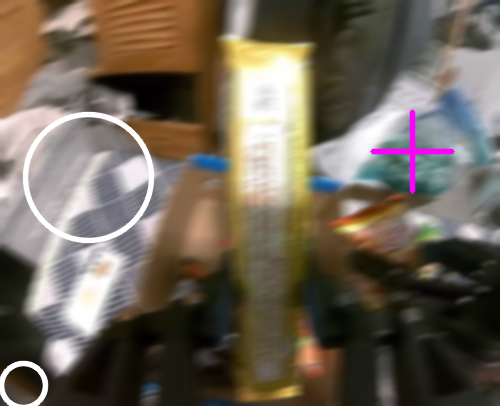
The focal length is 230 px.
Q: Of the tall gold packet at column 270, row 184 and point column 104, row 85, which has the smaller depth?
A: the tall gold packet at column 270, row 184
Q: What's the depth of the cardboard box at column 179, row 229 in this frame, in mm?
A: 319 mm
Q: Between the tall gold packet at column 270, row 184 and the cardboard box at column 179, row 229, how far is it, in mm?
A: 261 mm
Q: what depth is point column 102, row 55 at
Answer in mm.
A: 511 mm
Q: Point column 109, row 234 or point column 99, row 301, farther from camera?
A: point column 109, row 234
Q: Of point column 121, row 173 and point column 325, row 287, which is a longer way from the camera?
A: point column 121, row 173
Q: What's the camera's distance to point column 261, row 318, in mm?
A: 94 mm
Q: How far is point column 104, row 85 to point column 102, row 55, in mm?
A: 190 mm
